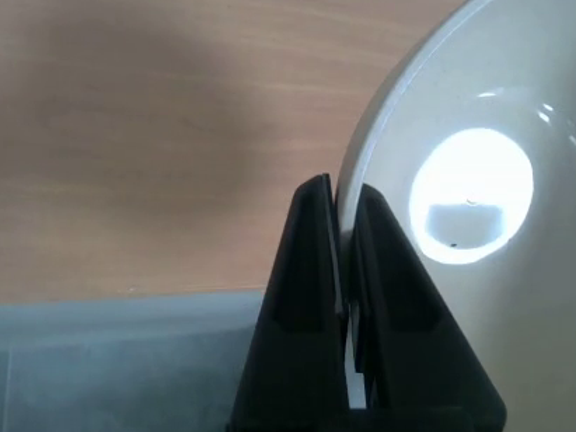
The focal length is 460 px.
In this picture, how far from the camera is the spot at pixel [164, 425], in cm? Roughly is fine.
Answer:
Roughly 93 centimeters.
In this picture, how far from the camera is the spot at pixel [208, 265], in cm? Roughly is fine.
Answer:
Roughly 30 centimeters.
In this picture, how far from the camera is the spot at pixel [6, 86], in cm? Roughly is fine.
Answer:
Roughly 29 centimeters.
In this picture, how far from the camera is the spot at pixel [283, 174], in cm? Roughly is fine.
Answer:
Roughly 34 centimeters.
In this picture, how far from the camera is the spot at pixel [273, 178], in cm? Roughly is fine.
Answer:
Roughly 34 centimeters.
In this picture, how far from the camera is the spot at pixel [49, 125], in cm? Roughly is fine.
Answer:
Roughly 30 centimeters.
